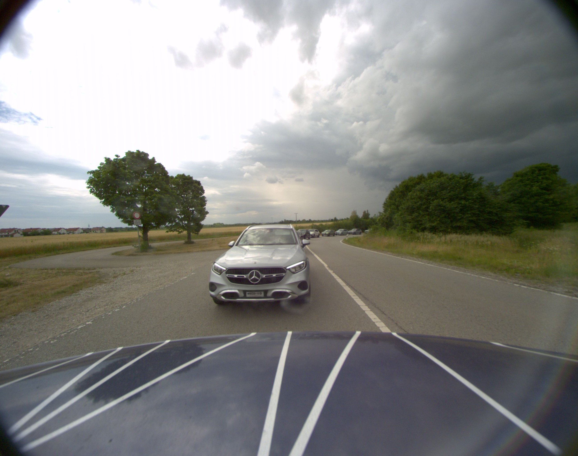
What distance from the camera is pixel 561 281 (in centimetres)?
563

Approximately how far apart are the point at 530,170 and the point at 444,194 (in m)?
26.5

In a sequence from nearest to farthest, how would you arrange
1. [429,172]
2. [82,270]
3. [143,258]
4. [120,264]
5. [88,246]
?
[82,270] < [120,264] < [143,258] < [88,246] < [429,172]

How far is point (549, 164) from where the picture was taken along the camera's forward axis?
31.6 metres

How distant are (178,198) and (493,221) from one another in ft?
98.6

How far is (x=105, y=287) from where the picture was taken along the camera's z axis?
22.2 ft

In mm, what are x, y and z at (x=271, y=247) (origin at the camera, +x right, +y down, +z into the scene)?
(-603, 545, 6536)

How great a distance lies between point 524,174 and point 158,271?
49019 millimetres

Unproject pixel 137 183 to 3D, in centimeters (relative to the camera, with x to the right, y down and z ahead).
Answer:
(-1197, -365, 1593)

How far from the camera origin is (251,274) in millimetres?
3295

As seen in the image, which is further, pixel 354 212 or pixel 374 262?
pixel 354 212

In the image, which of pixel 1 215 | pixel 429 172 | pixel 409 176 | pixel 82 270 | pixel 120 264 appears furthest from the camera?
pixel 409 176

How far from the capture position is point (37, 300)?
5.50 metres

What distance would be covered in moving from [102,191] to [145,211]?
10.5ft

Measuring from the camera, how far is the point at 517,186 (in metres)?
31.1

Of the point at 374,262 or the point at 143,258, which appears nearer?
the point at 374,262

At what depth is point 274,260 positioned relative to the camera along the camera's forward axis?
3.80 m

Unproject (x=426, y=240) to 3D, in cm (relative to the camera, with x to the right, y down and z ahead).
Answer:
(1126, 86, 1679)

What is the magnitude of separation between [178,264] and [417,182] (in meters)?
30.7

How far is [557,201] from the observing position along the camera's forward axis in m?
28.7

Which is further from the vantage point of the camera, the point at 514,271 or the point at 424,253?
the point at 424,253

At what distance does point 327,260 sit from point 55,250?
88.6 ft

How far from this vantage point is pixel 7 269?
11570 mm
